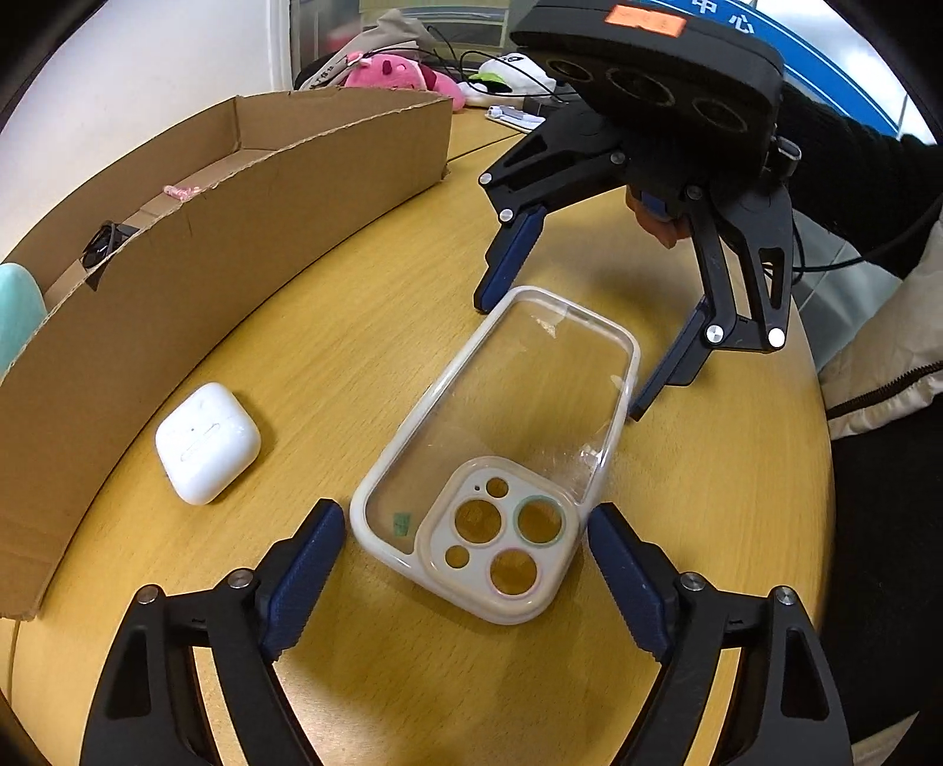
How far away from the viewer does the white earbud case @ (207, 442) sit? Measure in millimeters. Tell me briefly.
The white earbud case @ (207, 442) has a depth from the camera of 112 mm.

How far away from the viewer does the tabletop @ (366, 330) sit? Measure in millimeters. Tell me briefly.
The tabletop @ (366, 330) has a depth from the camera of 171 mm.

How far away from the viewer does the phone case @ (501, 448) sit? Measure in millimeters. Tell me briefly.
The phone case @ (501, 448) has a depth from the camera of 144 mm.

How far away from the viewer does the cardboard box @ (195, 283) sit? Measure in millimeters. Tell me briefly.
The cardboard box @ (195, 283) has a depth from the camera of 115 mm.

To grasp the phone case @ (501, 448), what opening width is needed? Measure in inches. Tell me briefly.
To fit around the phone case @ (501, 448), the fingers should spread 3.3 in.

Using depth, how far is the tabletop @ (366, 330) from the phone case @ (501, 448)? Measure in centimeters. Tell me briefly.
The actual distance between the tabletop @ (366, 330) and the phone case @ (501, 448) is close to 8.8 cm.

